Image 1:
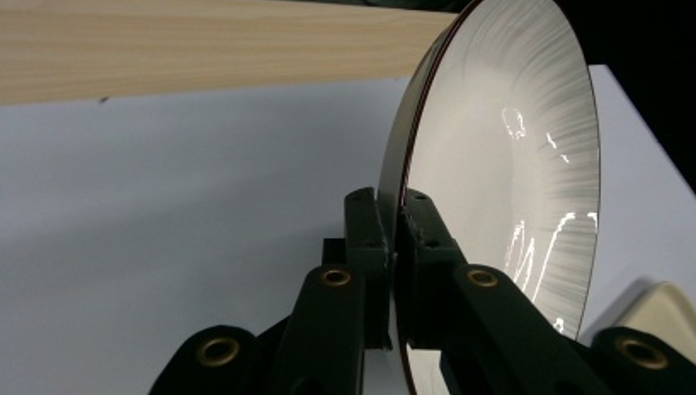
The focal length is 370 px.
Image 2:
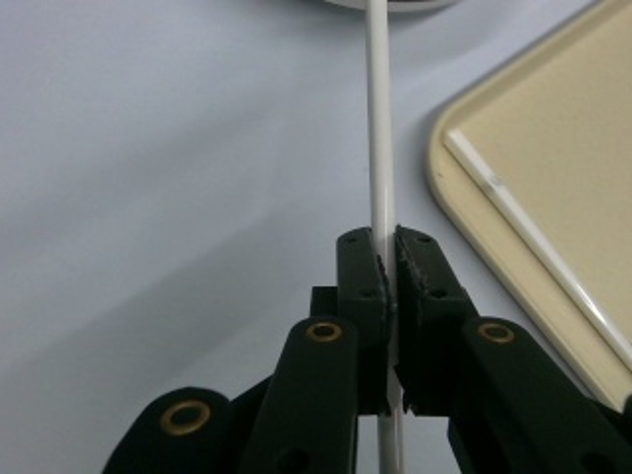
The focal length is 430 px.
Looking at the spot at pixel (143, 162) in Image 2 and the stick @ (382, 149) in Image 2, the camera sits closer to the stick @ (382, 149) in Image 2.
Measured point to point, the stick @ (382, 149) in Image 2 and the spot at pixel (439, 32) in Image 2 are 15.2 centimeters apart.
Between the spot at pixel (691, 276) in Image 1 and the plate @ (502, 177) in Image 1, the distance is 35.6 centimeters.
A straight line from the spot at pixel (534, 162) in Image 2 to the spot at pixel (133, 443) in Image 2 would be 20.1 centimeters long.
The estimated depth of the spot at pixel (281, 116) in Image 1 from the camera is 22.6 centimeters.
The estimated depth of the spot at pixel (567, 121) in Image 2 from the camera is 20.4 centimeters.
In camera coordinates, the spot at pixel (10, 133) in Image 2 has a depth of 18.4 centimeters.
